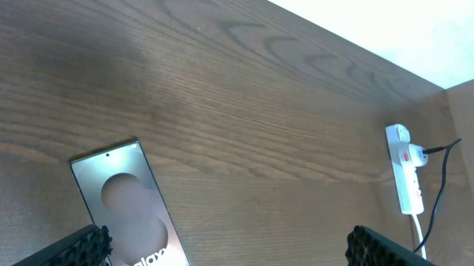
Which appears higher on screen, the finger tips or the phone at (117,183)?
the phone at (117,183)
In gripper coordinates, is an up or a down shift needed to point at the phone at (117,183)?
down
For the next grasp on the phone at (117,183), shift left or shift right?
left
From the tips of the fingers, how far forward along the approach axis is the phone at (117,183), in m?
0.171 m
